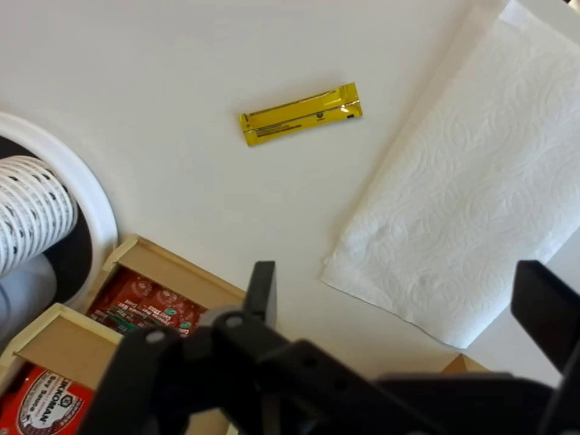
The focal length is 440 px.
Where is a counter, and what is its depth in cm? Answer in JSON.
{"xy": [178, 55], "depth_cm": 38.7}
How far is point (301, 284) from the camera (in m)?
0.460
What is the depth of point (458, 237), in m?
0.415
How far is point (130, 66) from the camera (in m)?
0.395
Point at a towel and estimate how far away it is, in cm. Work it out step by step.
Pixel: (498, 199)
Edge pixels: (404, 130), (571, 233)
Span in pixels = sqrt((571 - 404)^2 + (233 - 130)^2) = 196 px
Real span ≈ 17.7 cm
Depth = focal length * real span / span in pixels = 440 * 17.7 / 196 = 39.7 cm
